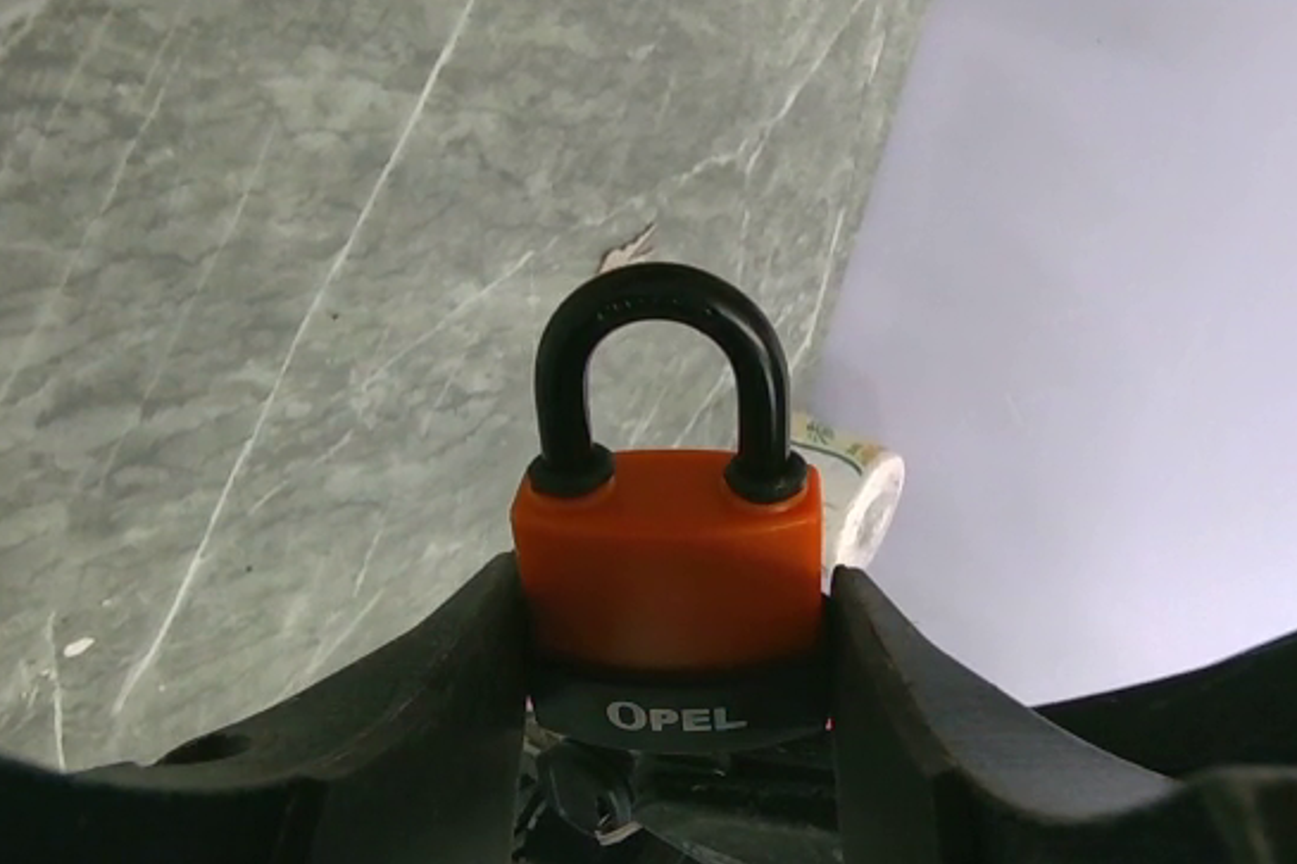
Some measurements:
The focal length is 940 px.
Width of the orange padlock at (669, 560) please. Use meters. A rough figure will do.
0.04 metres
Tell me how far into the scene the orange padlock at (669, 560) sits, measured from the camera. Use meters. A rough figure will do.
0.12 metres
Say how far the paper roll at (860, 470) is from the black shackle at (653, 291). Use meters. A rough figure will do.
0.51 metres
